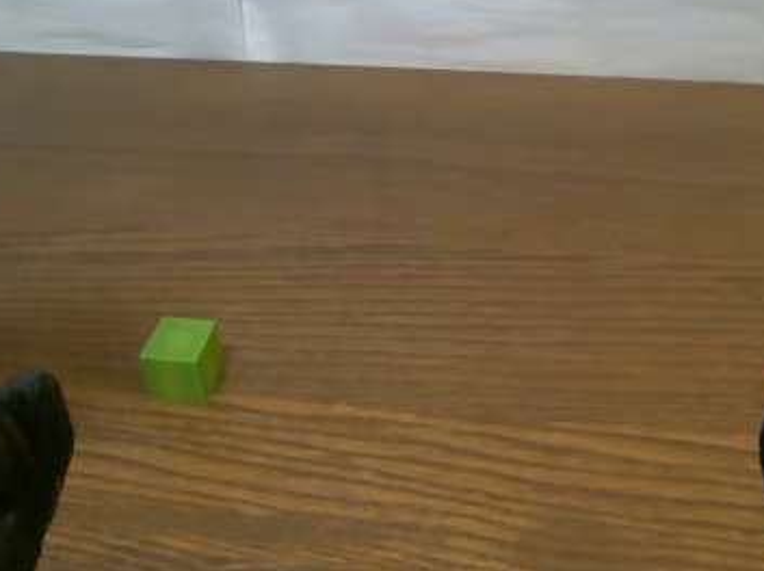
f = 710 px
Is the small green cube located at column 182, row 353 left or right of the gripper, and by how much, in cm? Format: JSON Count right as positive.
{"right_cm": -11.2}
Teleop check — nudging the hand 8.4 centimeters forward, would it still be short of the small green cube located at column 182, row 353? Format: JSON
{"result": true}
